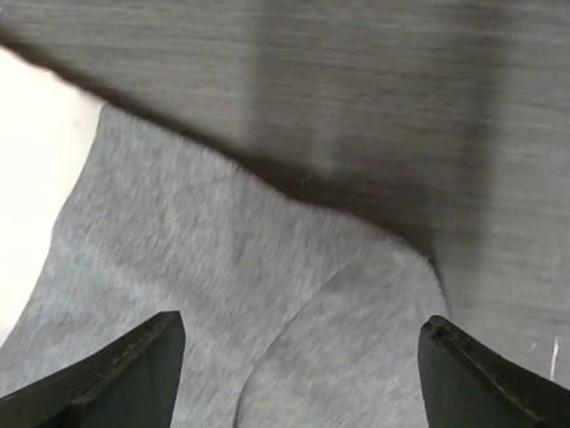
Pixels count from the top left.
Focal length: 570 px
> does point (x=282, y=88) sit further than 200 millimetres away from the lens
No
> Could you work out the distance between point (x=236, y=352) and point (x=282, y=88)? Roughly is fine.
Just about 96 millimetres.
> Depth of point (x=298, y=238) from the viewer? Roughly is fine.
Approximately 185 millimetres.
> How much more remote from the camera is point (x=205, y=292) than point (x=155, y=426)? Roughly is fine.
by 79 millimetres
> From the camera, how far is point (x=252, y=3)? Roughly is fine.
167 millimetres, roughly.
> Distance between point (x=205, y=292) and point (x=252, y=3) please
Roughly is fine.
approx 97 millimetres
